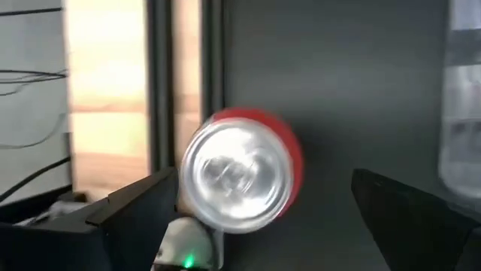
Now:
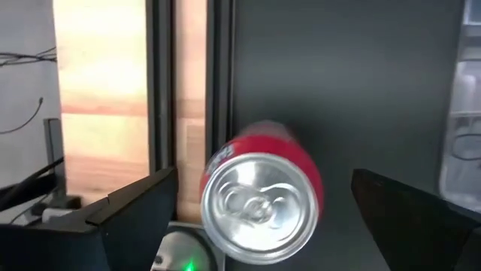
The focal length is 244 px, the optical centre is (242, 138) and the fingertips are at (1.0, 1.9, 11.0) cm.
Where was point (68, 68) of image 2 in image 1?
[78, 71]
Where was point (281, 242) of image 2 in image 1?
[262, 208]
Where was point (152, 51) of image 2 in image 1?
[151, 51]
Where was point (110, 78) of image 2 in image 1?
[116, 78]
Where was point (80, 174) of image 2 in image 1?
[87, 170]
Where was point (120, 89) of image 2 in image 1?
[124, 88]
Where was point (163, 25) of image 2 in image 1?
[161, 26]
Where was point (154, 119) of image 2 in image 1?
[154, 114]
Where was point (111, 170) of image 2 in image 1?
[116, 165]
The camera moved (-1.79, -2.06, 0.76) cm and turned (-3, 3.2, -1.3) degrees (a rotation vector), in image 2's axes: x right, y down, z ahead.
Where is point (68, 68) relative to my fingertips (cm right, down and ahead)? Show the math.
In image 1: (78, 71)
Lens distortion: small
With the camera's turn undone = (78, 71) rotated by (3, -3.2, 1.3) degrees = (56, 50)
Shift in y = 50 - 68 = -18 px
Pixels from centre = 50 - 138 = -88 px
Depth = (focal length * move down - pixels from centre * move ahead) / shift = (244 * (-2.06) - (-88) * 0.76) / (-18) = (-502.64 - (-66.88)) / (-18) = -435.76 / (-18) = 24.2 cm
Right of the camera ≈ -17.6 cm
Down from the camera ≈ -7.0 cm
Offset = (right, down, depth) - fingertips = (-17.6, -7.0, 24.2) - (1.0, 1.9, 11.0) = (-18.6, -8.9, 13.2) cm
Between the fingers? no
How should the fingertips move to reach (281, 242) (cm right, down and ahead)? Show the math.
In image 1: (262, 208)
Lens distortion: small
With the camera's turn undone = (262, 208) rotated by (3, -3.2, 1.3) degrees = (247, 194)
Shift in y = 194 - 242 = -48 px
Pixels from centre = 194 - 138 = 56 px
Depth = (focal length * move down - pixels from centre * move ahead) / shift = (244 * (-2.06) - 56 * 0.76) / (-48) = (-502.64 - 42.56) / (-48) = -545.2 / (-48) = 11.4 cm
Right of the camera = (x - centre x) * depth / focal length = (281 - 242) * 11.4 / 244 = 1.8 cm
Down from the camera = (y - centre y) * depth / focal length = (242 - 138) * 11.4 / 244 = 4.9 cm
Offset = (right, down, depth) - fingertips = (1.8, 4.9, 11.4) - (1.0, 1.9, 11.0) = (0.8, 3.0, 0.4) cm
Between the fingers? no
